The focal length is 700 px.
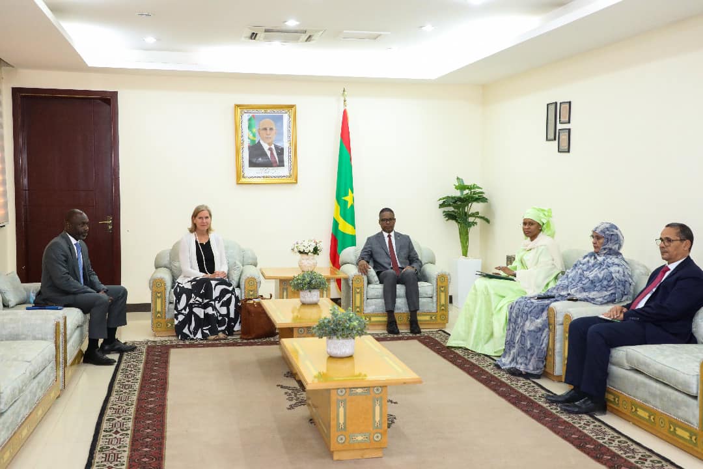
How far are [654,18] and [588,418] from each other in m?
3.18

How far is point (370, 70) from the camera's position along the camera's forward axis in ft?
28.2

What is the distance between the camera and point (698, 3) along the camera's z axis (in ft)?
16.6

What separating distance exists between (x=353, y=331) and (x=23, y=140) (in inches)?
222

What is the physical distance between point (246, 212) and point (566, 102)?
4.02m

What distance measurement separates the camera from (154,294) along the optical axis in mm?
7012

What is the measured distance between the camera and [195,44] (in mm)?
7730

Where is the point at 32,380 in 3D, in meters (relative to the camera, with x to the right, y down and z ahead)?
(-1.93, 0.88, 4.21)

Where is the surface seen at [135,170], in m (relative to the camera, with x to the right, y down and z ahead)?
(-2.62, -0.77, 8.42)

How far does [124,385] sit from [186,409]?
845 millimetres

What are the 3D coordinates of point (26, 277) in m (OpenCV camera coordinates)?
(-3.81, 0.50, 8.15)

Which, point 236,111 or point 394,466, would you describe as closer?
point 394,466

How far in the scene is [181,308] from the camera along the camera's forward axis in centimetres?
697

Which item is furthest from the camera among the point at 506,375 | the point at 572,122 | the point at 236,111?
the point at 236,111

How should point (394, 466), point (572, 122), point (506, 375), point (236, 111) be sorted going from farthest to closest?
point (236, 111)
point (572, 122)
point (506, 375)
point (394, 466)

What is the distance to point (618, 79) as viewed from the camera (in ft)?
21.1

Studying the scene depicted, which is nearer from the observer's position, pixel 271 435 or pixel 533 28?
pixel 271 435

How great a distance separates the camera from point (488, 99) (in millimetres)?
9188

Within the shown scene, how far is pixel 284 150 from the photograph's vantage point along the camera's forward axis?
880 cm

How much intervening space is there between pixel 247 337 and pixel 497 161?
13.2 ft

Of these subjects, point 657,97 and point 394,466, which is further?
point 657,97

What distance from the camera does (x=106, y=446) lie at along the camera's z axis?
4.08m

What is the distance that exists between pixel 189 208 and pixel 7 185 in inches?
80.6
